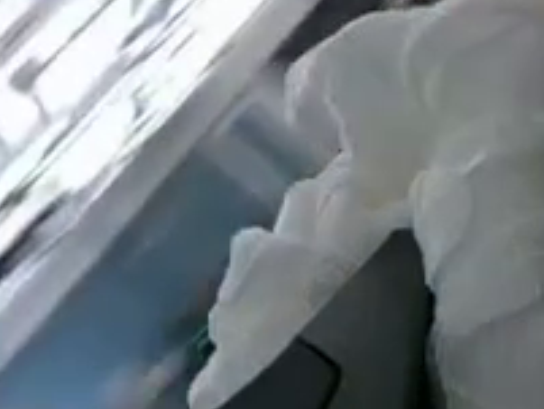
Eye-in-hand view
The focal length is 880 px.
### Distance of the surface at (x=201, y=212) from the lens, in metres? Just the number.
4.021

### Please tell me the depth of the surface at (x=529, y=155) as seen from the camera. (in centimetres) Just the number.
9.0

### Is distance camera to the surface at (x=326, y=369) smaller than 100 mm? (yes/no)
yes

